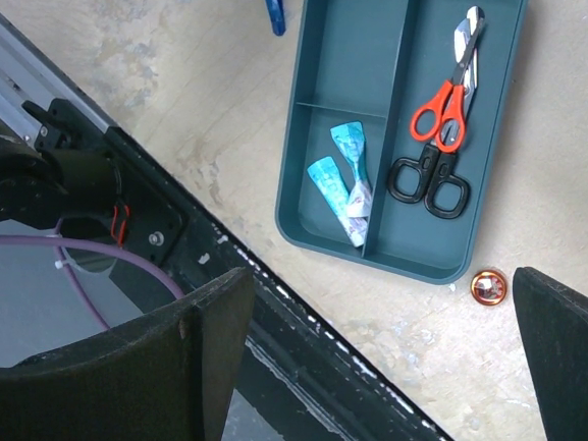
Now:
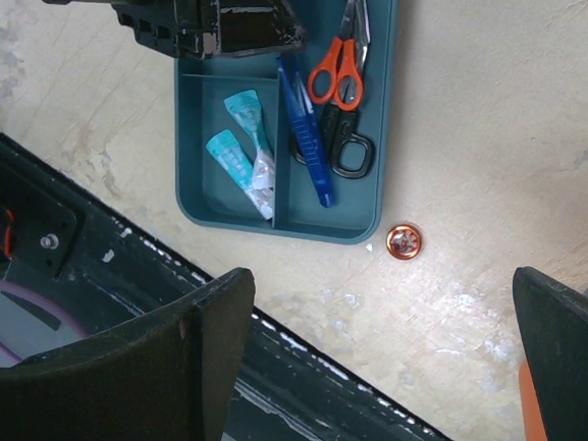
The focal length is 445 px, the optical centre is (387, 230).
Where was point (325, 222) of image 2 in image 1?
[412, 257]
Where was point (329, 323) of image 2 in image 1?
[402, 355]
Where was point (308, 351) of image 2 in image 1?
[377, 379]
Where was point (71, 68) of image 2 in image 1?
[197, 85]
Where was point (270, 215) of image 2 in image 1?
[360, 243]
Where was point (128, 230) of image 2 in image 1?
[225, 238]
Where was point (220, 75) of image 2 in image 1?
[329, 106]
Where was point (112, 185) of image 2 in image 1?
[216, 194]
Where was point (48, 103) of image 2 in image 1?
[172, 114]
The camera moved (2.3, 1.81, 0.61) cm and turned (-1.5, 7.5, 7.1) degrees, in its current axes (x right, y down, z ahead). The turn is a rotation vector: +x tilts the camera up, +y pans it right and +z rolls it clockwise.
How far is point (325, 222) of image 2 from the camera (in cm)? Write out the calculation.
In image 1: (412, 257)
Lens distortion: small
Corrected for the turn = (412, 257) rotated by (1.5, -7.5, -7.1) degrees = (356, 246)
Parallax in x = 356 - 325 = 31 px
Pixels from centre = 356 - 387 = -31 px
Depth = (focal length × move right - pixels from centre × move ahead) / parallax = (445 × 2.3 - (-31) × 0.61) / 31 = (1023.5 - (-18.91)) / 31 = 1042.41 / 31 = 33.6 cm
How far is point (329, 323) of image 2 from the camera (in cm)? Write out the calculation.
In image 1: (402, 355)
Lens distortion: small
Corrected for the turn = (402, 355) rotated by (1.5, -7.5, -7.1) degrees = (358, 344)
Parallax in x = 358 - 329 = 29 px
Pixels from centre = 358 - 387 = -29 px
Depth = (focal length × move right - pixels from centre × move ahead) / parallax = (445 × 2.3 - (-29) × 0.61) / 29 = (1023.5 - (-17.69)) / 29 = 1041.19 / 29 = 35.9 cm
